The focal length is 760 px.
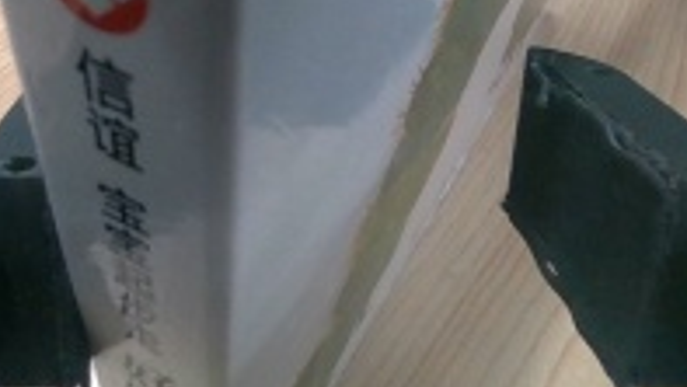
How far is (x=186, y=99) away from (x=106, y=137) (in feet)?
0.036

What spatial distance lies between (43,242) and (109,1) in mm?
39

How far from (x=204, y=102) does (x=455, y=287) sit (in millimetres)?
127

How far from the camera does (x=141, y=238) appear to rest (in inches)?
2.41

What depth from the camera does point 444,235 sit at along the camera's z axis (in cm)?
17.3

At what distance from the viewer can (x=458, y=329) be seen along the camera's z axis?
0.160 m

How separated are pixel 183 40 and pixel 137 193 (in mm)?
18

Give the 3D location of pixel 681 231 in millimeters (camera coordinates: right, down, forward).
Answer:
(31, 3, 74)

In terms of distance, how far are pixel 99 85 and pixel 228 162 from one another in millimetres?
10

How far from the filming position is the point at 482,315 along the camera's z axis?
0.163m

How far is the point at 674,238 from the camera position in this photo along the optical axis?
74 mm

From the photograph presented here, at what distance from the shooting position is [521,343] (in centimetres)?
16.1

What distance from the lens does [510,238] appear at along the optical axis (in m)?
0.176

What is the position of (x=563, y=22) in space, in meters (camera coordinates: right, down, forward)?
(0.064, -0.051, 0.225)

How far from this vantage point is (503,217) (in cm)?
17.9

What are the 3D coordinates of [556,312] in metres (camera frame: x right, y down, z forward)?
(0.044, 0.024, 0.167)

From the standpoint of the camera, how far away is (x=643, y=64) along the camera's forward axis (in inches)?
8.65
